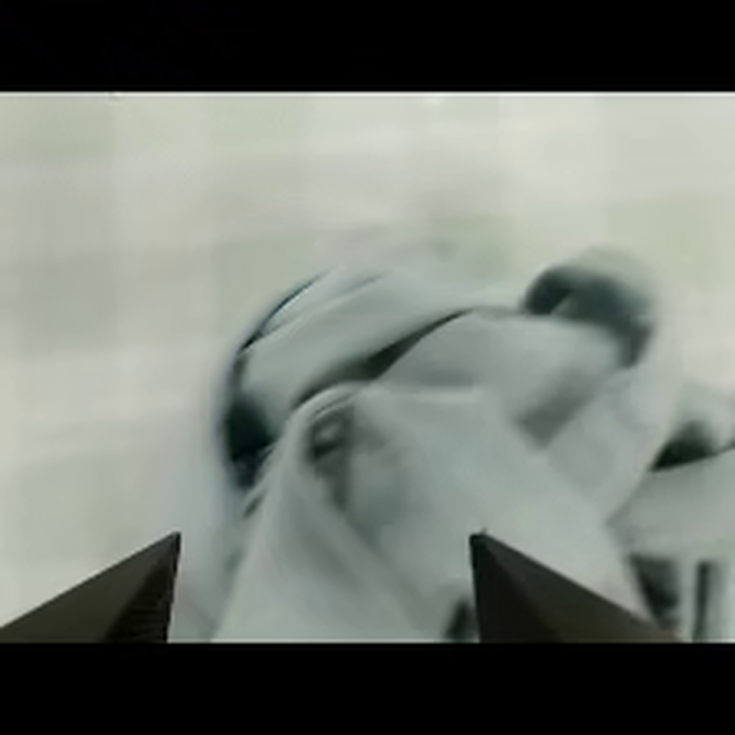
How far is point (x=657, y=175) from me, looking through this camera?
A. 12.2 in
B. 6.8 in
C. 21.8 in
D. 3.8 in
A
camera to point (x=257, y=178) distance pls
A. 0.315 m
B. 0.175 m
A
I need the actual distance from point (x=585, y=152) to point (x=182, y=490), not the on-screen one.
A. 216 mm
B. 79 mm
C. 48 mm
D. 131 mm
A
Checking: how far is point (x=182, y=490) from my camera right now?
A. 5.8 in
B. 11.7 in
B
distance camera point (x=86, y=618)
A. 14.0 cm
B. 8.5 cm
A
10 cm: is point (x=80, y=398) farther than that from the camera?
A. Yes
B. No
A
